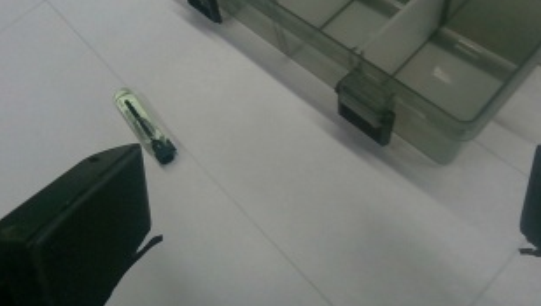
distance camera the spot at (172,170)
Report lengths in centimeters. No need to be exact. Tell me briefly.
Somewhere near 19 centimeters.

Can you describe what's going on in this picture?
A small clear vial with a black cap lies on a white surface marked with thin lines. Part of a see-through grey plastic case with compartments and dark latches is at the top right, and black gripper jaws show at the left and right edges.

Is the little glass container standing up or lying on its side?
It is lying on its side.

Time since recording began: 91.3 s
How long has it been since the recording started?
It has been 91.3 seconds since the recording began.

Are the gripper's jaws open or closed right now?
The gripper is open, with its two jaws far apart.

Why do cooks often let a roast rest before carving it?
Resting helps the meat hold on to its juices when it is cut.

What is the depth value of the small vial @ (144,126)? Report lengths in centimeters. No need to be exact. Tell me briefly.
About 19 centimeters.

